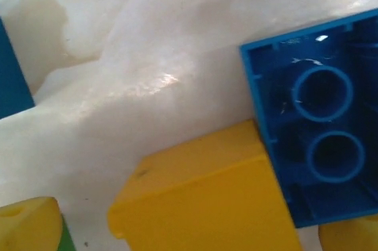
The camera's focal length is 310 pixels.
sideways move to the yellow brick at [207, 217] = 4 millimeters to the right
